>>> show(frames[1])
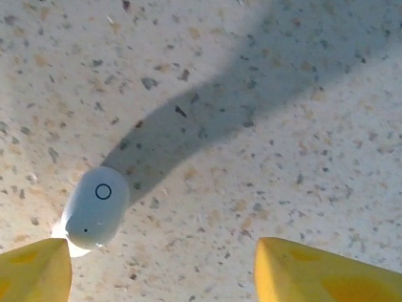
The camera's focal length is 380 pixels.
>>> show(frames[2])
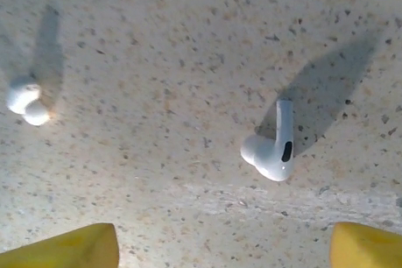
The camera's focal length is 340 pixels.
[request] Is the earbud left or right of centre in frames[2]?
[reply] Right
